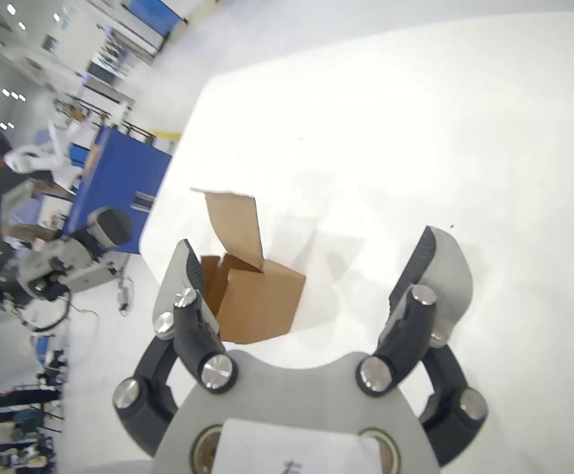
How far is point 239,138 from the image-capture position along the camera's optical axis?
470mm

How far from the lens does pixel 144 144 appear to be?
114.4 centimetres

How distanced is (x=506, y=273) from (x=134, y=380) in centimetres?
25.2

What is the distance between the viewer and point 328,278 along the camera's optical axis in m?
0.266

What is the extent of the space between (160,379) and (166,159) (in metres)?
1.467

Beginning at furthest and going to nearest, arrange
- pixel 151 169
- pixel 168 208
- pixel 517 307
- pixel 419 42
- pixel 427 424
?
pixel 151 169 → pixel 168 208 → pixel 419 42 → pixel 517 307 → pixel 427 424

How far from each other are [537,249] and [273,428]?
0.235 meters

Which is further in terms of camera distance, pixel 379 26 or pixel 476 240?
pixel 379 26

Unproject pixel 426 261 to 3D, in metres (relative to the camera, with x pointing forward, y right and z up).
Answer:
(0.083, 0.050, -0.013)

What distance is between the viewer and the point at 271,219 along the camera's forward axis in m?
0.347

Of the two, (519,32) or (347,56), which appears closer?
(519,32)

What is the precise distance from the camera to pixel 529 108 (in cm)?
18.8

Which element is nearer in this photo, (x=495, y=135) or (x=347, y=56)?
(x=495, y=135)

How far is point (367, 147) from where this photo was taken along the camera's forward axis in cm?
28.0

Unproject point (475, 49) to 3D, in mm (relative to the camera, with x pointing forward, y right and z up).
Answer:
(227, 202, 202)

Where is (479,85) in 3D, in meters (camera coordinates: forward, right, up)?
(0.218, 0.195, 0.152)

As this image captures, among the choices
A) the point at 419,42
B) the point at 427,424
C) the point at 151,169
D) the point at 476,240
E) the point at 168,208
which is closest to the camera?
the point at 427,424

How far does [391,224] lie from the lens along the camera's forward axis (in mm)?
239

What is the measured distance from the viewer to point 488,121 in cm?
20.7

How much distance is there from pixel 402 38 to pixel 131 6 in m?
6.383

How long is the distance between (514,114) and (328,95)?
0.237 m

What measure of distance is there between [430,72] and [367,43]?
0.126 m

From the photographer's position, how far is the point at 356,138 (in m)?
0.293
